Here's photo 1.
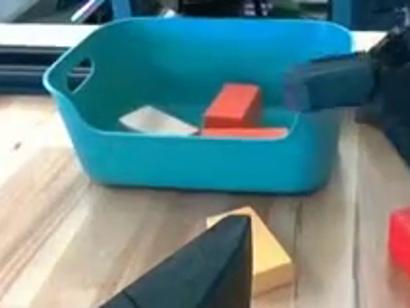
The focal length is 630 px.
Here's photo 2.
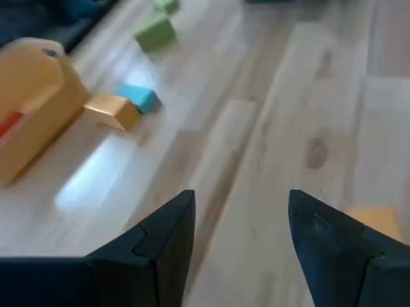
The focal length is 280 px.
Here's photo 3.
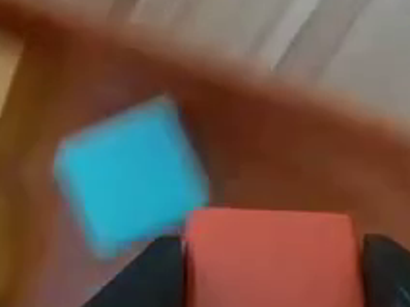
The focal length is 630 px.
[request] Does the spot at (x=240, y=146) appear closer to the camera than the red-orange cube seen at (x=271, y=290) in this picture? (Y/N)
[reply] N
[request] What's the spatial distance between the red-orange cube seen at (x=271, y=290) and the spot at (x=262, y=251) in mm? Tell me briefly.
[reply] I'd say 7 millimeters.
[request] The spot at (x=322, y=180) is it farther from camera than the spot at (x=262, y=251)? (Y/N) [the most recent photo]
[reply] Y
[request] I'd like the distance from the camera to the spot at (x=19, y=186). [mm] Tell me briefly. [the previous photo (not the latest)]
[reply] About 356 millimeters from the camera.
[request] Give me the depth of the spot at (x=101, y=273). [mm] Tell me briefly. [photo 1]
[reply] About 381 millimeters from the camera.
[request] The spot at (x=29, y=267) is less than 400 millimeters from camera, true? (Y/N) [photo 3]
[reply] Y
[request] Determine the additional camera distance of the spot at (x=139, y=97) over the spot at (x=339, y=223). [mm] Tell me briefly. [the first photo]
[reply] About 143 millimeters.
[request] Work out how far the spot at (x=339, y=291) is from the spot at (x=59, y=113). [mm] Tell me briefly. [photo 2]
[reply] Estimated: 394 millimeters.
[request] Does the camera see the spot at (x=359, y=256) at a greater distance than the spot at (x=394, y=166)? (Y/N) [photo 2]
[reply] N
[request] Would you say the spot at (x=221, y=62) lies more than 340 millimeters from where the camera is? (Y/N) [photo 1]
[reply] Y
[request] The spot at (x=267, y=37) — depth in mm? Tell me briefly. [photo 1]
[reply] Estimated at 501 millimeters.
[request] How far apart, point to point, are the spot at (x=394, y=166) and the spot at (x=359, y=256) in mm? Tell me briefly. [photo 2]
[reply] The distance is about 188 millimeters.
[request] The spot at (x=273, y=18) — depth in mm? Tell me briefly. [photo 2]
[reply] It's 382 millimeters away.
